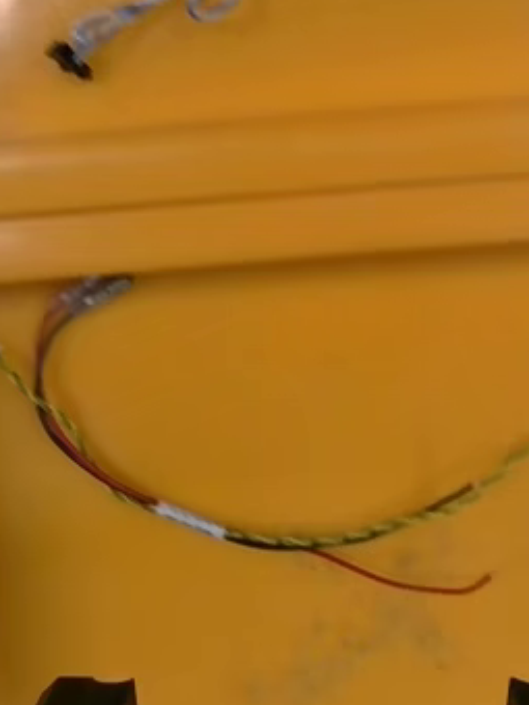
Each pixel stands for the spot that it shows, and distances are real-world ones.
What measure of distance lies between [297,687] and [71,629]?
3.23 inches

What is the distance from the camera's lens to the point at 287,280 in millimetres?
261

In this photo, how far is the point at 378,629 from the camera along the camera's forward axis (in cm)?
28.8

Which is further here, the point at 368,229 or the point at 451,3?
the point at 451,3

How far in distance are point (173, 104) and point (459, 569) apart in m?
0.180

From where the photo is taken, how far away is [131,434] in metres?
0.277

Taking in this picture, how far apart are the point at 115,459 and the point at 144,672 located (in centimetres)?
8.1

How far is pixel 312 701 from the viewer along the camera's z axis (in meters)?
0.297

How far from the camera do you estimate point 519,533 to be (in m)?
0.276

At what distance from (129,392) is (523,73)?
0.161 meters

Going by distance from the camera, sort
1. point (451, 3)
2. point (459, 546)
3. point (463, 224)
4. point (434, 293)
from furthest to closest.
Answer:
point (459, 546) → point (434, 293) → point (451, 3) → point (463, 224)

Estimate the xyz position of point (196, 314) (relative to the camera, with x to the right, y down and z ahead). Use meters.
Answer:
(-0.022, -0.013, 0.266)

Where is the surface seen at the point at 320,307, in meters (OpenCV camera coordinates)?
(0.018, -0.015, 0.262)

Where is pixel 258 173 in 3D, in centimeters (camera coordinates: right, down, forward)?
(-0.1, -4.2, 19.1)

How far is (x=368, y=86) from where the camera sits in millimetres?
244

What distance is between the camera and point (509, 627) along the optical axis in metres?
0.285

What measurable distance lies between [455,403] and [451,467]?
0.88 inches

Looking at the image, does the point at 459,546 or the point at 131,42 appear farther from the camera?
the point at 459,546

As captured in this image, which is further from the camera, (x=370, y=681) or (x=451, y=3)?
(x=370, y=681)

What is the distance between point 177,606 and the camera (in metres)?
0.292

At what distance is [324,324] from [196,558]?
3.66 inches

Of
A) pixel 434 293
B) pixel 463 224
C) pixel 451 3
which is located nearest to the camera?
pixel 463 224

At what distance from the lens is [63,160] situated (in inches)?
7.67
